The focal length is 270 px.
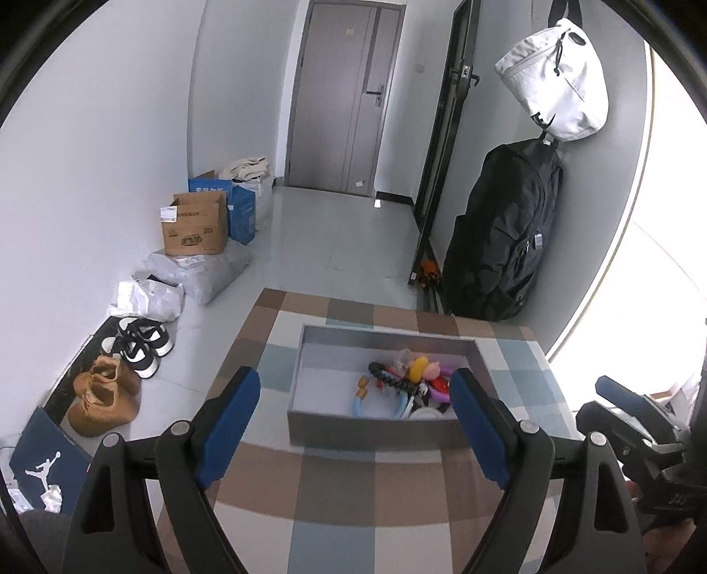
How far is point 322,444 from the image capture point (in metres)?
0.205

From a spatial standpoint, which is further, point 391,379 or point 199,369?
point 199,369

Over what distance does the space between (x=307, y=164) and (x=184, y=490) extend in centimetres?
258.9

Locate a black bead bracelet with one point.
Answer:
[389,380]

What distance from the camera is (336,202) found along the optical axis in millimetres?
2154

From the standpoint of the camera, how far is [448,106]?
1.554 metres

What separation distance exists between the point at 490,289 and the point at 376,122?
2.096 meters

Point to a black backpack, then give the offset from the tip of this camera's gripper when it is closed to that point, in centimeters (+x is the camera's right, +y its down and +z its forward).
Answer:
(504, 234), offset (30.1, -16.6, 33.8)

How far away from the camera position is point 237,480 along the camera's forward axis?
17.1cm

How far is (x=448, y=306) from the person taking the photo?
0.678m

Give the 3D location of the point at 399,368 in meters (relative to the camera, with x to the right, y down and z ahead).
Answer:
(0.046, 0.067, 0.259)

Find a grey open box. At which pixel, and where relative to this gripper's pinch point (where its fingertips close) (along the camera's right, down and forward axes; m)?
(376,426), offset (0.018, 0.057, 0.054)

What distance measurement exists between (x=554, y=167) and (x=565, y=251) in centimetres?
17.7

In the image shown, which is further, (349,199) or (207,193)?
(349,199)

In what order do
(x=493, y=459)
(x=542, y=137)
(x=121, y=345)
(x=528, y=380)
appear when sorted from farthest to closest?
1. (x=121, y=345)
2. (x=542, y=137)
3. (x=528, y=380)
4. (x=493, y=459)

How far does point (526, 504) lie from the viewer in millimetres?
41

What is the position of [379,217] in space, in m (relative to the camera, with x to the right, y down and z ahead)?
(0.202, -0.632, 1.987)

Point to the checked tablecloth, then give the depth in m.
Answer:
(354,521), 0.160 m

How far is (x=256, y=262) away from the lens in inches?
48.59

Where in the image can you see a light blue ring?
[357, 404]

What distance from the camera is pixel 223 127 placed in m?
1.193

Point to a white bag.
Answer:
[557,75]

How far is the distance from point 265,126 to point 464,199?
1627mm
